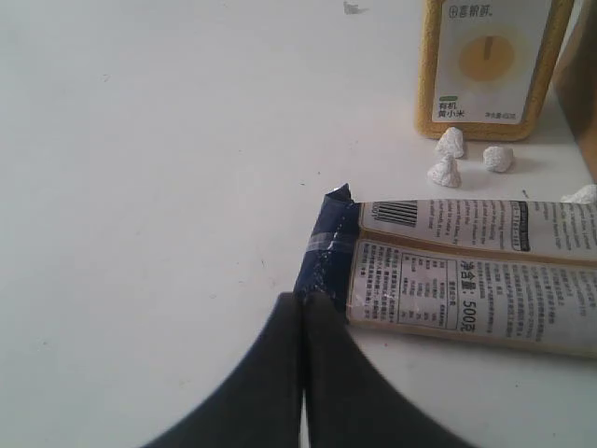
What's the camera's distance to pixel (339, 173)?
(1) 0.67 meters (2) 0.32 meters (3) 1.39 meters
2
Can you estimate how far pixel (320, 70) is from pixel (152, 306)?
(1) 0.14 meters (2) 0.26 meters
2
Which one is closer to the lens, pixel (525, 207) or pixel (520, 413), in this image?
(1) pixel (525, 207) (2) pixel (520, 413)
2
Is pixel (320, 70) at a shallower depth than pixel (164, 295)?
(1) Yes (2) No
2
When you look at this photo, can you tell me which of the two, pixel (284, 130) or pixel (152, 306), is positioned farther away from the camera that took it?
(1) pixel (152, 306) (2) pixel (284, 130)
2
